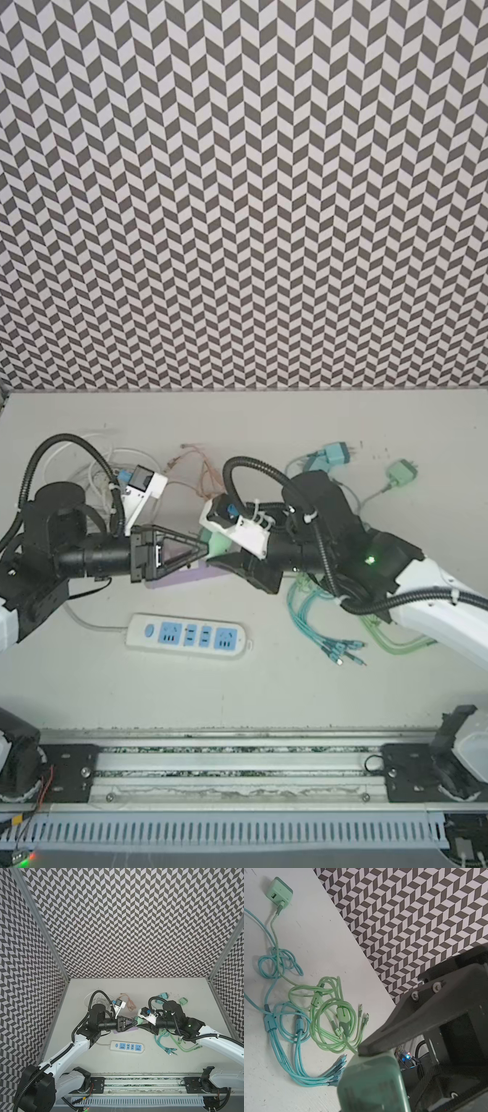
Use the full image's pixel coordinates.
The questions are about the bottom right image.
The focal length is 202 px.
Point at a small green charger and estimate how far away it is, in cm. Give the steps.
Pixel: (280, 892)
Endpoints: (273, 902), (286, 884)
Span in the image = √((286 - 273)² + (902 - 884)²) = 22 px
True span ≈ 4.8 cm
Distance = focal length × true span / span in the image = 202 × 4.8 / 22 = 44.1 cm
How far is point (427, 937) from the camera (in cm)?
68.9
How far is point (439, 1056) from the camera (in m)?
0.164
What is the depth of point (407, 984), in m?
0.775
